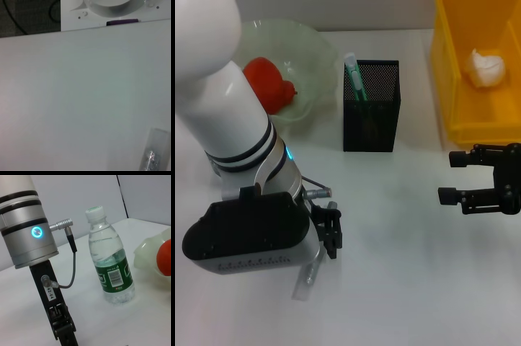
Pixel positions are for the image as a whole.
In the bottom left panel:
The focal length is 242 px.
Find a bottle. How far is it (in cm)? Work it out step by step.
Position in the image: (110, 261)
Endpoints: (92, 208), (124, 302)
Apparent size = sqrt((124 - 92)^2 + (302 - 208)^2) = 99 px
True size: about 17.8 cm
Depth = focal length * true size / apparent size = 242 * 17.8 / 99 = 43.5 cm
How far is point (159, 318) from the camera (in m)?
0.38
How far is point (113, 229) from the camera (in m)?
0.42
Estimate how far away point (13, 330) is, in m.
0.47
